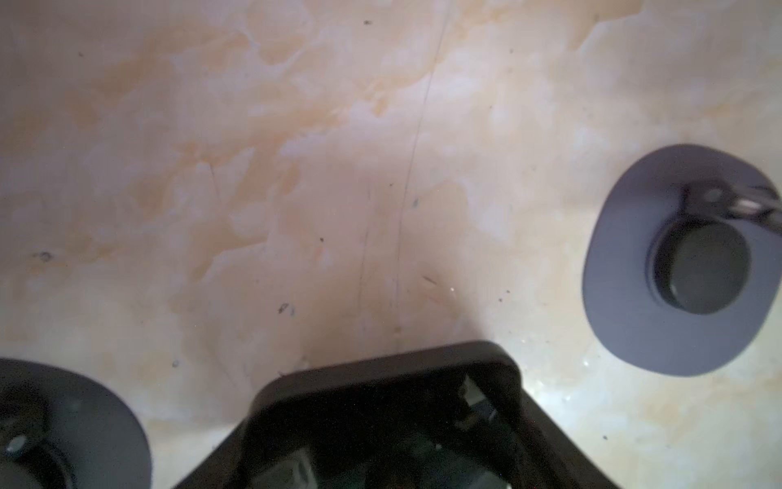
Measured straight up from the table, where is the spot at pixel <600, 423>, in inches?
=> Its height is 0 inches.
